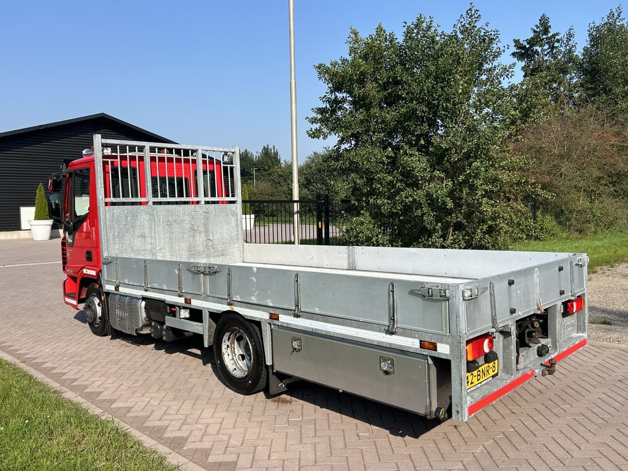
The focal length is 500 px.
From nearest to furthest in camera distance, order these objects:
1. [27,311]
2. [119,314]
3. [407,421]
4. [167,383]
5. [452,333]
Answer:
[452,333] → [407,421] → [167,383] → [119,314] → [27,311]

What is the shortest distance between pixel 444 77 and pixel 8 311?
1000 centimetres

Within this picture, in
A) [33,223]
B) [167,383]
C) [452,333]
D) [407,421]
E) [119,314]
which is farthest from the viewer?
[33,223]

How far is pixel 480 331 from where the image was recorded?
3482 millimetres

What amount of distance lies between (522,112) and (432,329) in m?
12.0

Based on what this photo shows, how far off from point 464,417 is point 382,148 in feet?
26.7

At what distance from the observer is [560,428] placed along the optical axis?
419cm

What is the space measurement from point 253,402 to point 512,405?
2515 mm

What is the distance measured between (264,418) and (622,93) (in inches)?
1150

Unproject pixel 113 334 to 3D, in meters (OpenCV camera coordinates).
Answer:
(-3.05, 1.51, 7.54)

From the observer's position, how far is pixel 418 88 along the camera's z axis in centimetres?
1026

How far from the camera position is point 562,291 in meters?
4.55

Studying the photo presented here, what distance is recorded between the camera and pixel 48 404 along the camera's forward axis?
4816mm

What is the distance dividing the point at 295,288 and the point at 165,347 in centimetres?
366

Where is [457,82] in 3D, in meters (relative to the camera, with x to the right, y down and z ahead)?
(2.92, -3.11, 10.07)

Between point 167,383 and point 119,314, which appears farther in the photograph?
point 119,314

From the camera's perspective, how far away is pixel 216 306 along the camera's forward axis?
5.23 metres

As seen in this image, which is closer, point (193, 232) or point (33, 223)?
point (193, 232)

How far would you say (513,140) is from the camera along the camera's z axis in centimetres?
1258

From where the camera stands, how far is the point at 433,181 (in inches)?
413

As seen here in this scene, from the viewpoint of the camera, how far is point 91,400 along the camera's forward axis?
5.18 meters

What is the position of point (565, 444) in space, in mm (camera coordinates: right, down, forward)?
(1979, 1644, 3904)

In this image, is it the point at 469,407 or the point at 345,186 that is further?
the point at 345,186
